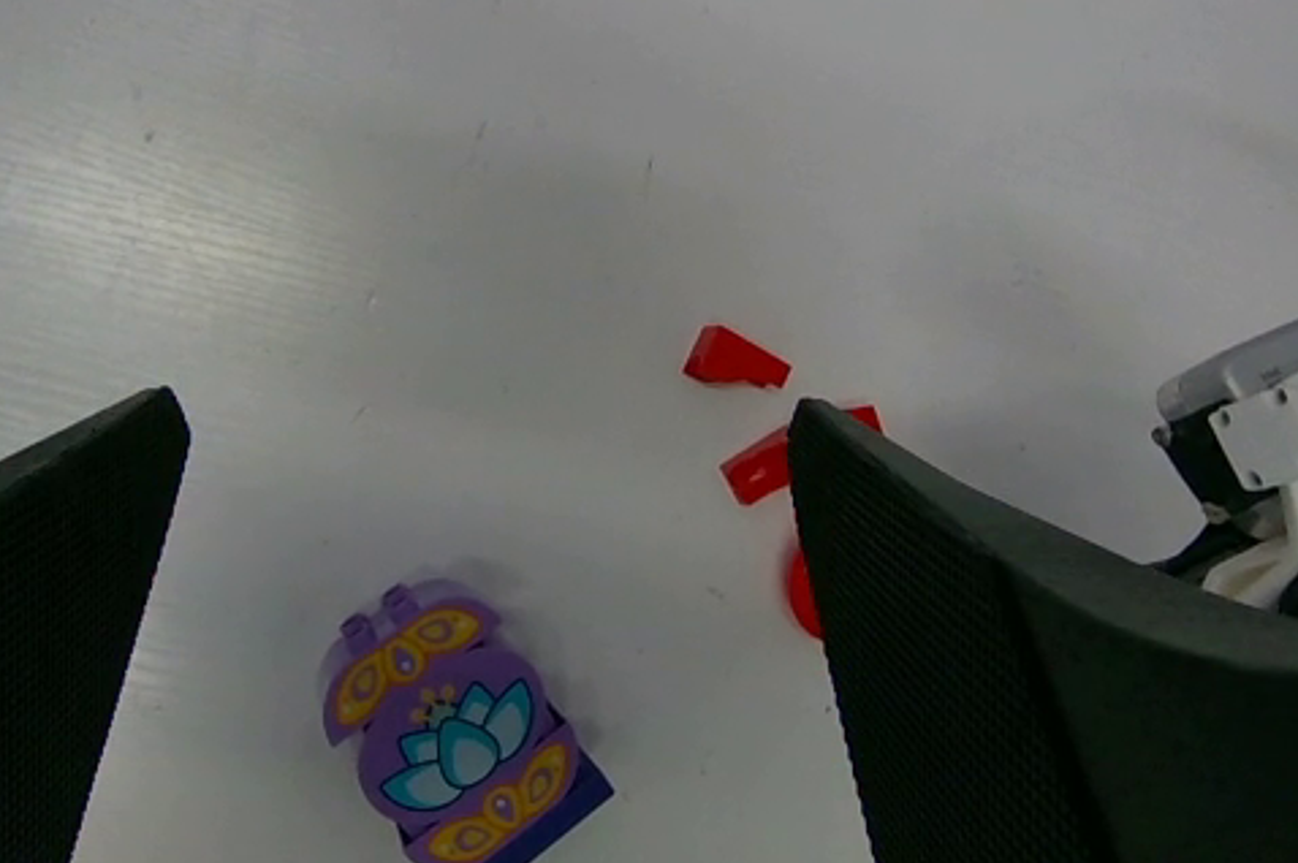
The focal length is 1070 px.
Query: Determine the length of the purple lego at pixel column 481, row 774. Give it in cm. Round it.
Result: 9 centimeters
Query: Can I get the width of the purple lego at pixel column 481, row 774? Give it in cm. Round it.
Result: 6 centimeters
